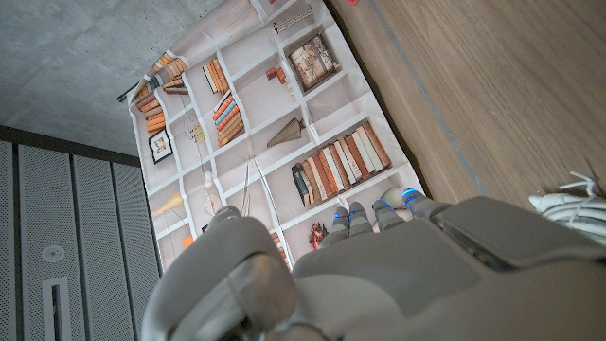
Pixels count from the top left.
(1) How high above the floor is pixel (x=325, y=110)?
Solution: 15.0 centimeters.
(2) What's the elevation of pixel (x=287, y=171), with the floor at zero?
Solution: 32.0 centimeters.
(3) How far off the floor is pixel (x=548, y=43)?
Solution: 0.0 centimeters.
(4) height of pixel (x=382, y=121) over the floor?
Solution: 2.9 centimeters.
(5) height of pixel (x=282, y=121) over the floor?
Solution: 28.5 centimeters.
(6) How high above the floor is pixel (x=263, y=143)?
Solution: 36.4 centimeters.
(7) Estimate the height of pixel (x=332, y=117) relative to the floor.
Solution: 14.0 centimeters.
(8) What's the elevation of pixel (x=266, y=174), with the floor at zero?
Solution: 38.5 centimeters.
